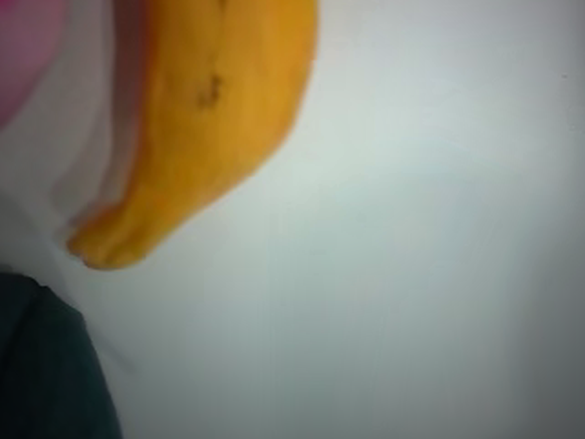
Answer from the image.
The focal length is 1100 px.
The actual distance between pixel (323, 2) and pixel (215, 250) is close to 6 centimeters.
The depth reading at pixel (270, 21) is 21 centimeters.
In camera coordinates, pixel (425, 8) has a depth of 25 centimeters.
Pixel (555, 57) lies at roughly 26 centimeters from the camera.
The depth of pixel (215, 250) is 26 centimeters.
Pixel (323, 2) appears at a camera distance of 25 centimeters.
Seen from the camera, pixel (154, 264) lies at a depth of 26 centimeters.
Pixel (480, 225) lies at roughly 27 centimeters from the camera.
